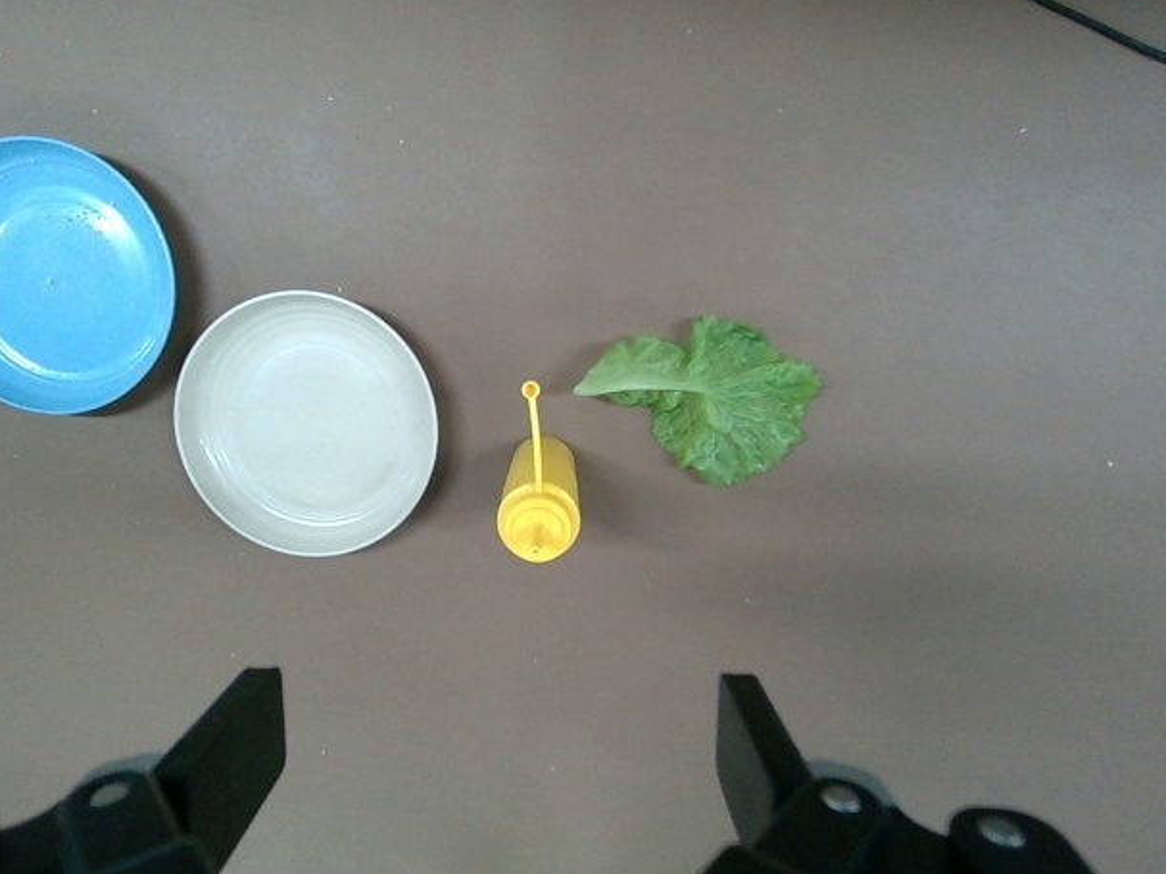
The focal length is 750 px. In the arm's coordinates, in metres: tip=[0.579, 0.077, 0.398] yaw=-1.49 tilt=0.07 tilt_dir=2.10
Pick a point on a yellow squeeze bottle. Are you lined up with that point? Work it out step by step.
Yellow squeeze bottle: at (540, 508)
Where the gripper would land: (568, 422)
Gap right in the image ≈ -0.010 m
Gap up in the image ≈ -0.026 m
Image right, in the arm's axes = (cos(yaw), sin(yaw)) = (cos(-1.49), sin(-1.49)) = (0.081, -0.997)
Image up, in the arm's axes = (-sin(yaw), cos(yaw)) = (0.997, 0.081)
Move = gap right × image right + gap up × image up = -0.010 × (0.081, -0.997) + (-0.026) × (0.997, 0.081) = (-0.027, 0.008) m
New position = tip + move = (0.579, 0.077) + (-0.027, 0.008) = (0.552, 0.085) m
Distance to move = √((-0.027)² + 0.008²) = 0.028 m
Lined up (within 0.02 m)? 0.028 ≥ 0.02, so no
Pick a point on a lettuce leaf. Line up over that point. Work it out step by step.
Lettuce leaf: at (725, 396)
Where the gripper would land: (568, 422)
Gap right in the image ≈ 0.112 m
Gap up in the image ≈ 0.021 m
Image right, in the arm's axes = (cos(yaw), sin(yaw)) = (cos(-1.49), sin(-1.49)) = (0.081, -0.997)
Image up, in the arm's axes = (-sin(yaw), cos(yaw)) = (0.997, 0.081)
Move = gap right × image right + gap up × image up = 0.112 × (0.081, -0.997) + 0.021 × (0.997, 0.081) = (0.030, -0.110) m
New position = tip + move = (0.579, 0.077) + (0.030, -0.110) = (0.609, -0.033) m
Distance to move = √(0.030² + (-0.110)²) = 0.114 m
Lined up to begin with (within 0.02 m)? 0.114 ≥ 0.02, so no
